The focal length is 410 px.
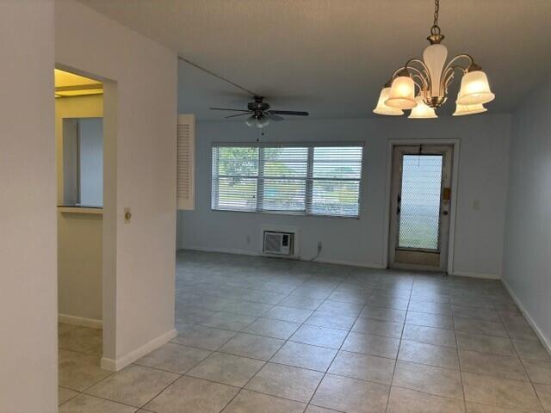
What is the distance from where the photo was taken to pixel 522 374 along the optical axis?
2.93 meters

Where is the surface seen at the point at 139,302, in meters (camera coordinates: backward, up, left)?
(-3.04, -0.70, 1.00)

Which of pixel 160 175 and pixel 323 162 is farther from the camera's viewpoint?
pixel 323 162

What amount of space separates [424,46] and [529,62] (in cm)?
102

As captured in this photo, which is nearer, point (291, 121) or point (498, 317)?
point (498, 317)

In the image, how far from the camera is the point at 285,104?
5332 mm

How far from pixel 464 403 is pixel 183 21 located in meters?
2.93

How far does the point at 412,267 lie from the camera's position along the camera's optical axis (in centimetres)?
633

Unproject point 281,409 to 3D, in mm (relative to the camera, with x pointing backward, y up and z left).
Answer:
(-2414, -1186, -38)

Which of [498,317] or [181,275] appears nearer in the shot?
[498,317]

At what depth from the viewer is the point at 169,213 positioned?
3287 mm

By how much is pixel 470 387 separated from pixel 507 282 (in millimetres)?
3087

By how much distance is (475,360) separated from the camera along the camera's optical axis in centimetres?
314

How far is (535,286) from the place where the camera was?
389cm

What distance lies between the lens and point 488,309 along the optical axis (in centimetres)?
443

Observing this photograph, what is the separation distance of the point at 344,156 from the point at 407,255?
1815 mm

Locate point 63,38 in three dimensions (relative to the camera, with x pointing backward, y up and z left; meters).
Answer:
(-2.30, 0.93, 1.18)

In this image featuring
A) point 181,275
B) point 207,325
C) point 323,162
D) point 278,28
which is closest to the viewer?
point 278,28

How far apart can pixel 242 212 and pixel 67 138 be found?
3727 mm

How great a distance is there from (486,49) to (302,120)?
379 cm

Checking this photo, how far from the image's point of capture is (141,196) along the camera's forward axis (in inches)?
117

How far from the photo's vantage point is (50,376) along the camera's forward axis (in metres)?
1.85

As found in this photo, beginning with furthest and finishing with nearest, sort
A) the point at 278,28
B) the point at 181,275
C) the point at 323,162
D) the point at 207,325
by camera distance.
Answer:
the point at 323,162 → the point at 181,275 → the point at 207,325 → the point at 278,28
